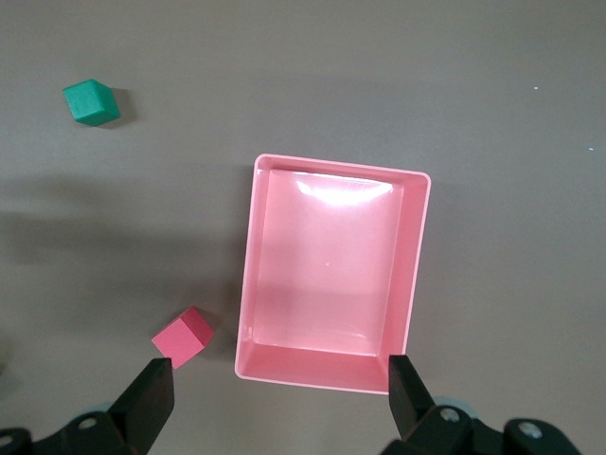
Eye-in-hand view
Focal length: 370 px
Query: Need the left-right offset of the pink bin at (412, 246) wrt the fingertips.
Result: Estimate: 16.7 cm right.
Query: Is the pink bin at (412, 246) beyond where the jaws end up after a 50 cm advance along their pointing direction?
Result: No.
